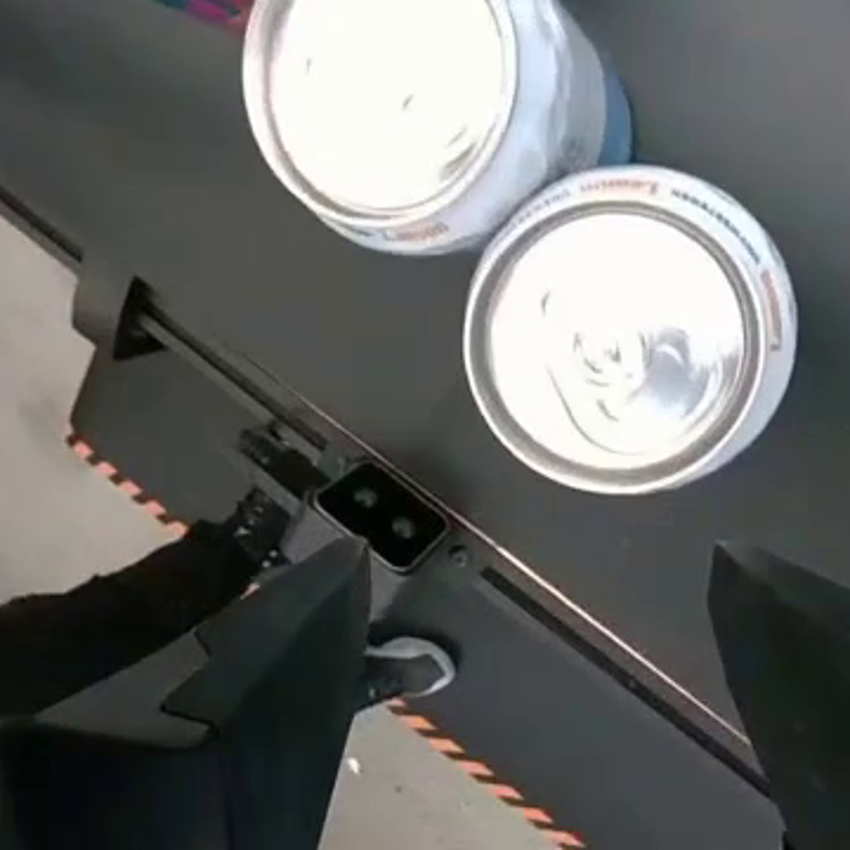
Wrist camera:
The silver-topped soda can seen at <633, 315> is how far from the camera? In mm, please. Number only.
139

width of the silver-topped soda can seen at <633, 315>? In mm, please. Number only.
62

